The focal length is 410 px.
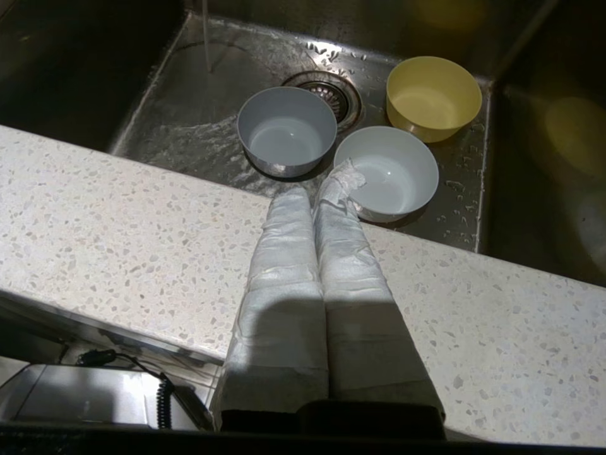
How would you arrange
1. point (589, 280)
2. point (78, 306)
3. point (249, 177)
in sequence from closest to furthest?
point (78, 306), point (589, 280), point (249, 177)

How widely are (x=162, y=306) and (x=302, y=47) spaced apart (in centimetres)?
50.5

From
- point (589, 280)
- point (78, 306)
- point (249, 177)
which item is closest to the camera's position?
point (78, 306)

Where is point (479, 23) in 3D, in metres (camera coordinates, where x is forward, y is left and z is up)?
(0.540, -0.225, 0.262)

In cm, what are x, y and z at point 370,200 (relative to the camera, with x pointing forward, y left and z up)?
(48.8, -7.7, 3.2)

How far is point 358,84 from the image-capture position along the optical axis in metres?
0.586

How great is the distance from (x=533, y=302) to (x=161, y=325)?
0.668 feet

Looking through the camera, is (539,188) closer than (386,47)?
Yes

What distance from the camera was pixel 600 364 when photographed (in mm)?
224

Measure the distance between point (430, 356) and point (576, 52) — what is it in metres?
0.378

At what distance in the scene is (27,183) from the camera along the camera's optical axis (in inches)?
9.08

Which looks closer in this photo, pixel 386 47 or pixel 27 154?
pixel 27 154

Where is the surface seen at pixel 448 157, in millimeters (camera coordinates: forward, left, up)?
(544, -187, 91)

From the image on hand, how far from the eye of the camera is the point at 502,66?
574 mm

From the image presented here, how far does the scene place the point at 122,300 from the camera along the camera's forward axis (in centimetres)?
20.9

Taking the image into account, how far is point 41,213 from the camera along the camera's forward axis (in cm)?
22.4

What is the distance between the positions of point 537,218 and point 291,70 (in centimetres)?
37.1

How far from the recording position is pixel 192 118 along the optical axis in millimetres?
537

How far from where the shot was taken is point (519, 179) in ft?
1.532

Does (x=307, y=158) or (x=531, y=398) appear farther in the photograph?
(x=307, y=158)

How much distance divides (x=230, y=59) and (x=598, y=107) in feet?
1.454

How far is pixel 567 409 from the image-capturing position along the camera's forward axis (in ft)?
0.698

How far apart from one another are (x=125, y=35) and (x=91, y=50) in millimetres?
71
